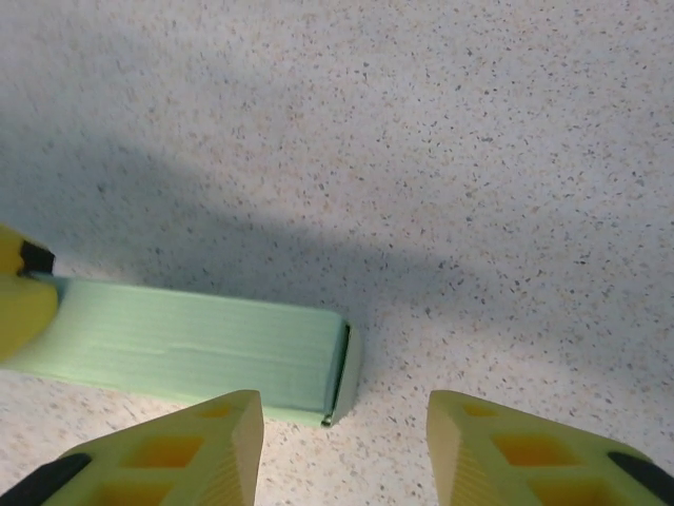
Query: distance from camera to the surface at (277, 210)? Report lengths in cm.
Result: Roughly 28.9 cm from the viewpoint.
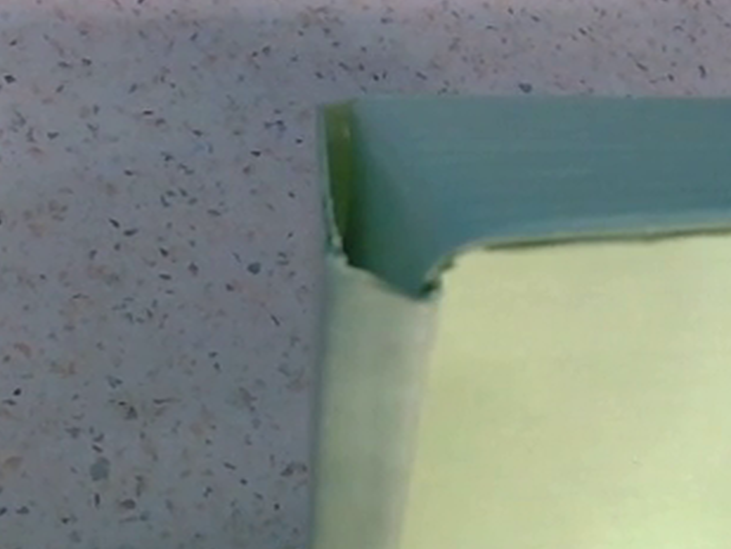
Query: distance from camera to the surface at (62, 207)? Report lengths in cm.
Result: Roughly 22.3 cm from the viewpoint.
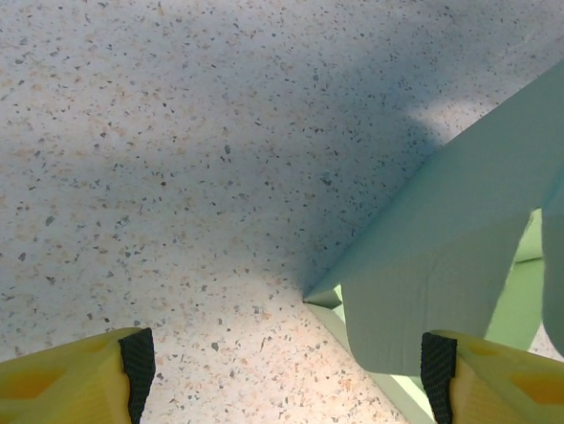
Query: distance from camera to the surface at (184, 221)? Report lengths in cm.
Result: Roughly 19.2 cm from the viewpoint.
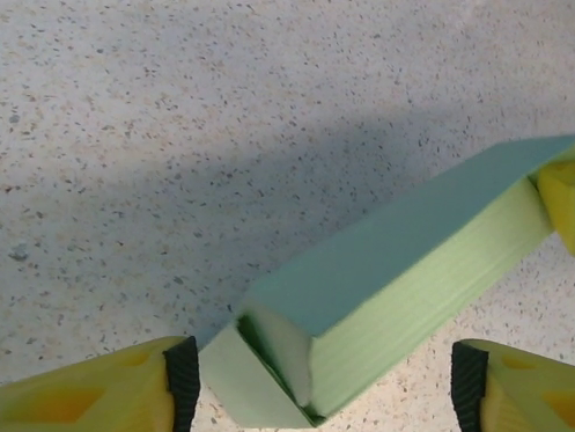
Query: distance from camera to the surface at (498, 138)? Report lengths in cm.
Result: Roughly 35.3 cm from the viewpoint.
